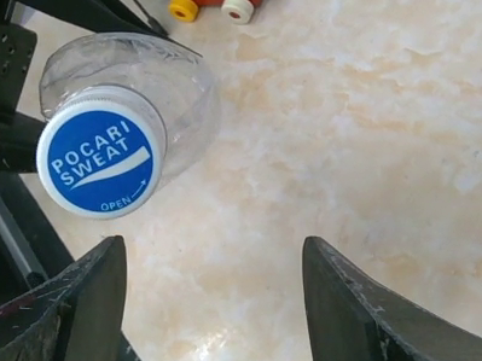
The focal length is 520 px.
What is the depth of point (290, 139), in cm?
40.4
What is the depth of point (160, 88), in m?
0.174
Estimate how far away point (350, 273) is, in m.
0.113
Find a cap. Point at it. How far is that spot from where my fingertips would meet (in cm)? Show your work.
Where the fingertips would meet: at (214, 244), depth ≈ 14.9 cm
Cap: at (102, 139), depth ≈ 12.0 cm
Ahead = object depth − fingertip depth = 12.0 − 14.9 = -2.9 cm
Right of the fingertips ≈ -2.5 cm
Down from the fingertips ≈ -2.8 cm
Straight-line distance = √(ahead² + right² + down²) = √((-2.9)² + (-2.5)² + (-2.8)²) = 4.7 cm
